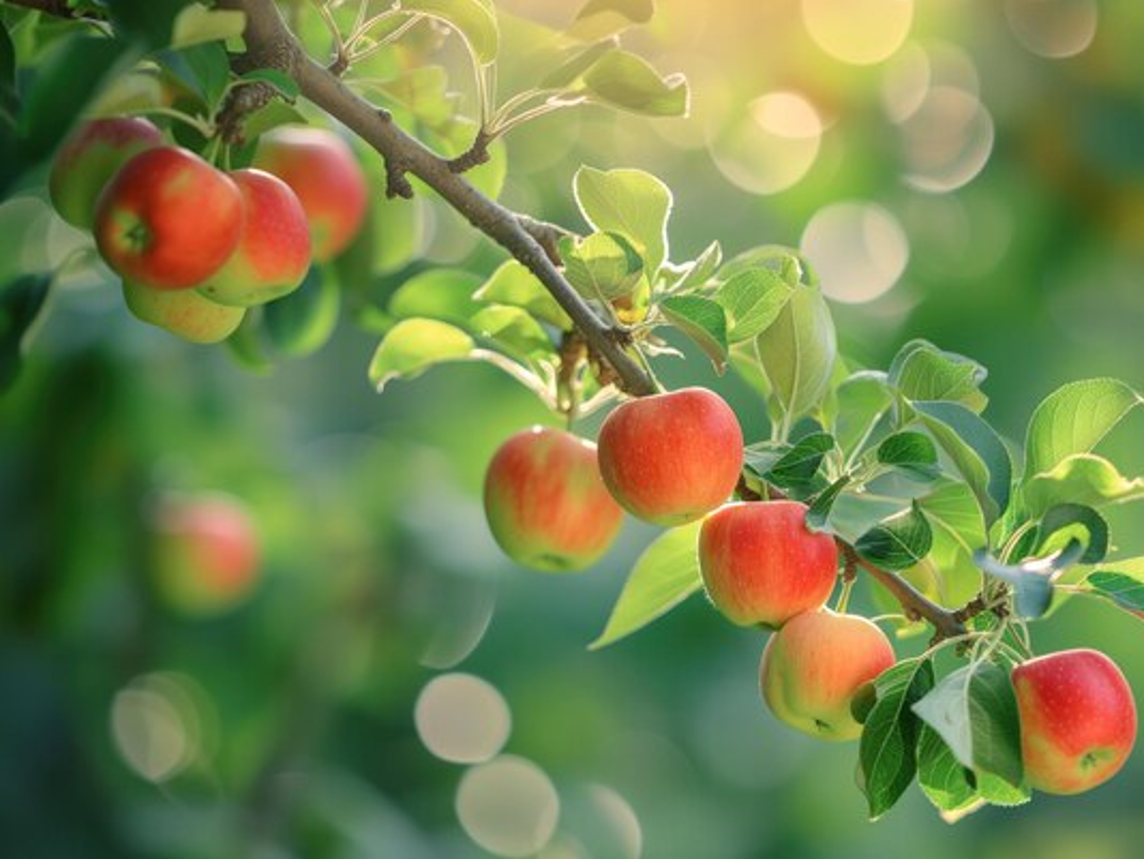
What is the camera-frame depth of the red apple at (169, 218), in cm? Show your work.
Edges: (94, 218), (244, 218)
Physical size parallel to the image plane: about 6.7 cm
Apparent size = 244 - 94 = 150 px
Focal length: about 5150 px
Depth = focal length * physical size / apparent size = 5150 * 6.7 / 150 = 230.0 cm
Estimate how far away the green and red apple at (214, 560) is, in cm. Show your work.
Edges: (207, 492), (207, 612)
Physical size parallel to the image plane: about 10.8 cm
Apparent size = 612 - 492 = 120 px
Depth = focal length * physical size / apparent size = 5150 * 10.8 / 120 = 463.5 cm
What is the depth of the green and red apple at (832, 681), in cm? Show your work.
Edges: (855, 615), (798, 730)
Physical size parallel to the image plane: about 5.8 cm
Apparent size = sqrt((855 - 798)^2 + (730 - 615)^2) = 128 px
Depth = focal length * physical size / apparent size = 5150 * 5.8 / 128 = 233.4 cm
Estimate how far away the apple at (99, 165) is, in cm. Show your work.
Edges: (143, 117), (60, 218)
Physical size parallel to the image plane: about 6.1 cm
Apparent size = sqrt((143 - 60)^2 + (218 - 117)^2) = 131 px
Depth = focal length * physical size / apparent size = 5150 * 6.1 / 131 = 239.8 cm
